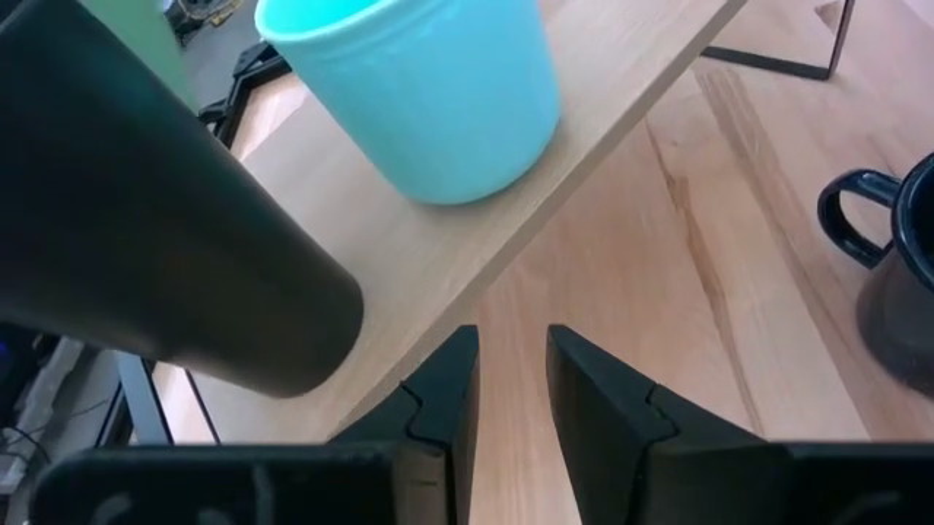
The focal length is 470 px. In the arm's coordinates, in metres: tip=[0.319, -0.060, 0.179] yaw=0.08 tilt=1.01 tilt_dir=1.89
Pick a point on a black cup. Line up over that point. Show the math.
Black cup: pixel (161, 264)
Where the gripper would land: (615, 491)
Gap right in the image ~ -0.084 m
Gap up in the image ~ 0.023 m
Image right, in the arm's axes = (cos(yaw), sin(yaw)) = (cos(0.08), sin(0.08)) = (0.997, 0.080)
Image up, in the arm's axes = (-sin(yaw), cos(yaw)) = (-0.080, 0.997)
Move = gap right * image right + gap up * image up = -0.084 * (0.997, 0.080) + 0.023 * (-0.080, 0.997) = (-0.086, 0.016) m
Goal = tip + move = (0.319, -0.060) + (-0.086, 0.016) = (0.233, -0.044) m
Length of the move = sqrt((-0.086)**2 + 0.016**2) = 0.087 m
Lined up already (within 0.02 m)? 0.087 >= 0.02, so no
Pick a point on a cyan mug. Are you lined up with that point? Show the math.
Cyan mug: pixel (426, 72)
Where the gripper would land: (615, 491)
Gap right in the image ~ -0.014 m
Gap up in the image ~ 0.076 m
Image right, in the arm's axes = (cos(yaw), sin(yaw)) = (cos(0.08), sin(0.08)) = (0.997, 0.080)
Image up, in the arm's axes = (-sin(yaw), cos(yaw)) = (-0.080, 0.997)
Move = gap right * image right + gap up * image up = -0.014 * (0.997, 0.080) + 0.076 * (-0.080, 0.997) = (-0.020, 0.075) m
Goal = tip + move = (0.319, -0.060) + (-0.020, 0.075) = (0.299, 0.015) m
Length of the move = sqrt((-0.020)**2 + 0.075**2) = 0.078 m
Lined up (within 0.02 m)? 0.078 >= 0.02, so no
